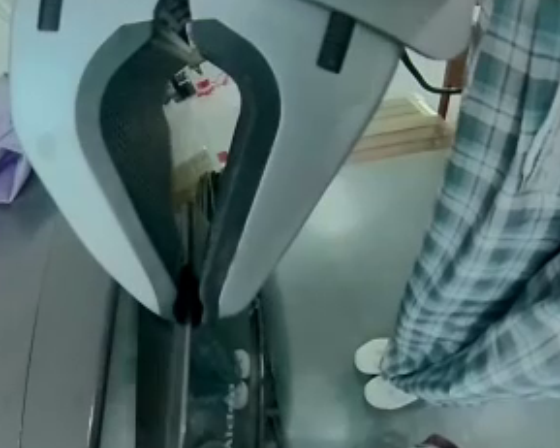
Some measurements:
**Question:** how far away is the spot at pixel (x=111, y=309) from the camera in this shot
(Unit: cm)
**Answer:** 11.0 cm

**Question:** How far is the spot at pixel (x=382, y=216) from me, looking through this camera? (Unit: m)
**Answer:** 1.296 m

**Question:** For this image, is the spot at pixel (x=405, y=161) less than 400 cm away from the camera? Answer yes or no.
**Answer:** yes

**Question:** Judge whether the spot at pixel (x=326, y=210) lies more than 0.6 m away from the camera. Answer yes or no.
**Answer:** yes

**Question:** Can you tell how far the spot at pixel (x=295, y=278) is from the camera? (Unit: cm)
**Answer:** 111.9 cm

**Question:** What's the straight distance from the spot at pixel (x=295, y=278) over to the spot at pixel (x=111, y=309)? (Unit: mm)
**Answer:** 1031 mm

